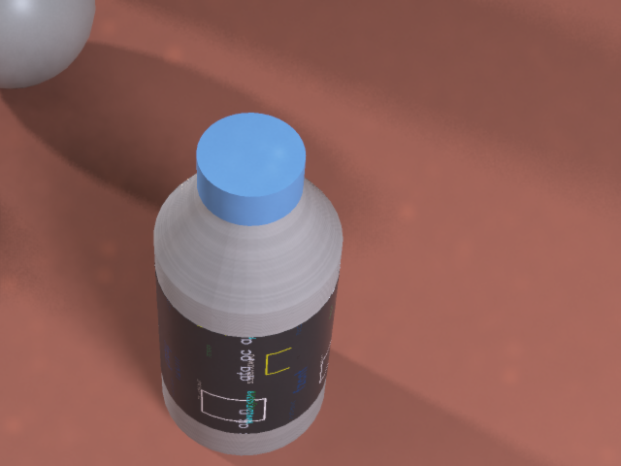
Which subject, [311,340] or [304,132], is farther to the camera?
[304,132]

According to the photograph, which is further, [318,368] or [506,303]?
[506,303]

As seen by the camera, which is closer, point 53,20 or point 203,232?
point 203,232

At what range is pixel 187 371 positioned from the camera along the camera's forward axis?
1.427ft

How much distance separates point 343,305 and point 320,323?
0.082 m

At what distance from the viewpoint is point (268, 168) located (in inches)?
15.06

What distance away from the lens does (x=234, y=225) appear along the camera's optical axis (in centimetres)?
38.9

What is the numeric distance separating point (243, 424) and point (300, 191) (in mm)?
96

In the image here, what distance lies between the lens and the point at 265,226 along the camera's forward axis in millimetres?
389

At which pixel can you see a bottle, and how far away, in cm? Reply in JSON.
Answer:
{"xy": [246, 289], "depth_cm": 39.6}

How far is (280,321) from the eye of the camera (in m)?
0.405

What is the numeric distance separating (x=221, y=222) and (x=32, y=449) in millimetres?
124

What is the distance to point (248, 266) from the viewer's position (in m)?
0.393

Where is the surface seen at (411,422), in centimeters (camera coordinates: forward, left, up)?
(47.8, -3.4, -6.4)

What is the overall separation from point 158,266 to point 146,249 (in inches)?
4.17

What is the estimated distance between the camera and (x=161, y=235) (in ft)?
1.341

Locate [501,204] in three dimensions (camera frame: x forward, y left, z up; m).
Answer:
(0.536, -0.073, 0.011)

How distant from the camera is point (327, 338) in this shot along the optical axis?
440 millimetres
